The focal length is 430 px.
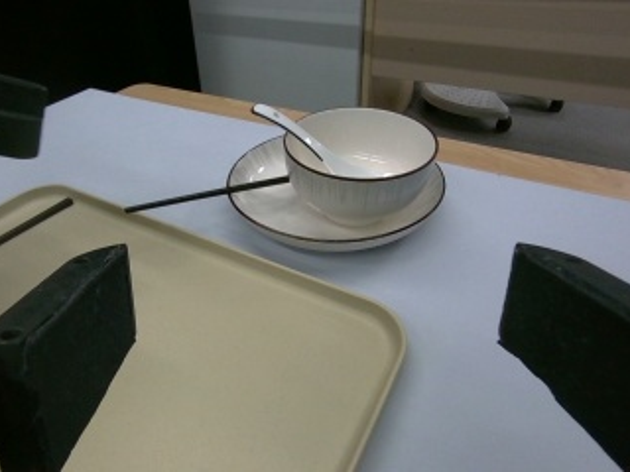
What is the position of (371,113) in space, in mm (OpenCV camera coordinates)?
(47, -104, 368)

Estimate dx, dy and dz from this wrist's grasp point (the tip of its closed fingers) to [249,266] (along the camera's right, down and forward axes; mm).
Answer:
(-48, 16, 201)

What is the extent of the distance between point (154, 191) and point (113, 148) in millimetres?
124

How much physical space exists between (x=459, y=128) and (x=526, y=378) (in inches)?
69.74

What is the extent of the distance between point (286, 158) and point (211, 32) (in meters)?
1.536

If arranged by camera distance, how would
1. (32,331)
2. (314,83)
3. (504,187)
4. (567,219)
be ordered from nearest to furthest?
(32,331), (567,219), (504,187), (314,83)

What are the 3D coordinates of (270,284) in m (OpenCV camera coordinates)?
(-0.032, 0.034, 0.304)

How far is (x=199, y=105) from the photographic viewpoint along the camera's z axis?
0.630m

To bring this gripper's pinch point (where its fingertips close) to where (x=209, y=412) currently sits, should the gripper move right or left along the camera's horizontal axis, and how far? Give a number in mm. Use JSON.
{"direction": "left", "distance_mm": 57}

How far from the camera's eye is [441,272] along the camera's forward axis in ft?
1.043

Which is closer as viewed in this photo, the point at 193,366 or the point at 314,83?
the point at 193,366

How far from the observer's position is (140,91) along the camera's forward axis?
68.3 centimetres

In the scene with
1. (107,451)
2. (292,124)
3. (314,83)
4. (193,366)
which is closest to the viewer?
(107,451)

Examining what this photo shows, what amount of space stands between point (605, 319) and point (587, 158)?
1865 mm

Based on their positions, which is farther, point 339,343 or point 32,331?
point 339,343

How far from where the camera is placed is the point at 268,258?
331 millimetres

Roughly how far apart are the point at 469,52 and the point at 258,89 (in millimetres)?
777

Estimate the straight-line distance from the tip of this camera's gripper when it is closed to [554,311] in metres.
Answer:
0.054

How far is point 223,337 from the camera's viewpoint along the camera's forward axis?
10.53 inches

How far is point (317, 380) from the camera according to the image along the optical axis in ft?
0.802

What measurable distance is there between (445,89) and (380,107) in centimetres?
38.3

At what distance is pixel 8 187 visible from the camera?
1.375 feet

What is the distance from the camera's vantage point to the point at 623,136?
176.8cm

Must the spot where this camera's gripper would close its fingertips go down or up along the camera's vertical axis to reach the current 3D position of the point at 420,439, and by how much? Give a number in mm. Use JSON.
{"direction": "down", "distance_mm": 97}

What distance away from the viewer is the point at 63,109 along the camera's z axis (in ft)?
1.917

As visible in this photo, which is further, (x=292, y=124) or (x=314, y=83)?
(x=314, y=83)

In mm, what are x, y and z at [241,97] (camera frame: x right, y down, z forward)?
(-308, -574, 1748)
